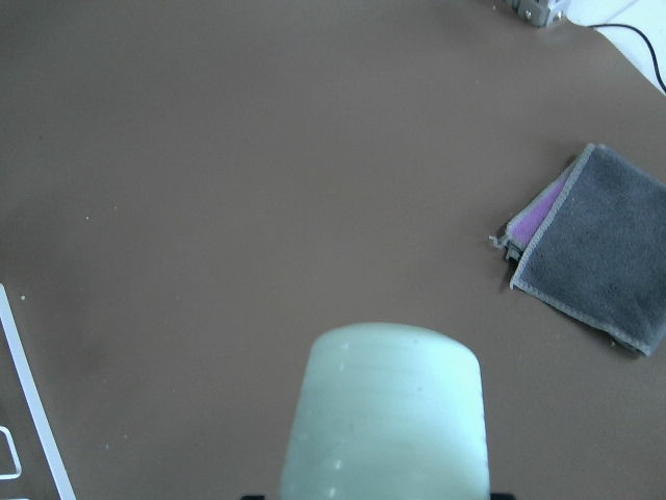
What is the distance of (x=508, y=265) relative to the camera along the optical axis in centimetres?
38.0

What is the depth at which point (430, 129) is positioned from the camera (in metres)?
0.433

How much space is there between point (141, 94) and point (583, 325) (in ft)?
1.548

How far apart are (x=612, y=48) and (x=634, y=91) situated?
4.8 cm

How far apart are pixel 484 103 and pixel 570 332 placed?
0.211 meters

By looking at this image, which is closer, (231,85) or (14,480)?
(14,480)

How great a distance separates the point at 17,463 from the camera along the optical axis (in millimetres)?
393

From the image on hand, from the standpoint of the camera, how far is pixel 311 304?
39.7cm

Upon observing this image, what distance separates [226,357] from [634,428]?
0.303 meters

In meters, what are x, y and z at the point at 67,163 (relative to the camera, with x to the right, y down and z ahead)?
(-0.275, -0.088, 0.495)

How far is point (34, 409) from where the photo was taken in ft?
1.338

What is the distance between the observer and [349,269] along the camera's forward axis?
1.318 ft

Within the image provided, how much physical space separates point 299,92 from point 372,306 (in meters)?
0.227

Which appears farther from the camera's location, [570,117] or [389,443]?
[570,117]

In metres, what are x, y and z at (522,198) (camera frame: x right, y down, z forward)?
(0.155, -0.041, 0.396)

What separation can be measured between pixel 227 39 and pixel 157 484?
431 mm

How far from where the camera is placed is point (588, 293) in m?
0.353

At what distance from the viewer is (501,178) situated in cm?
40.5

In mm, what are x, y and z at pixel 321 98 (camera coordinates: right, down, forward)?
(-13, -145, 466)

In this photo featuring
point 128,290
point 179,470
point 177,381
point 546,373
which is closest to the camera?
point 546,373

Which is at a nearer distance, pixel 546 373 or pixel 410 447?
pixel 410 447

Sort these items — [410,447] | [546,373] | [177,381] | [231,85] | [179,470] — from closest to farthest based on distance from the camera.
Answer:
[410,447] < [546,373] < [179,470] < [177,381] < [231,85]

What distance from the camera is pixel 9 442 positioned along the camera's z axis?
40.0 centimetres
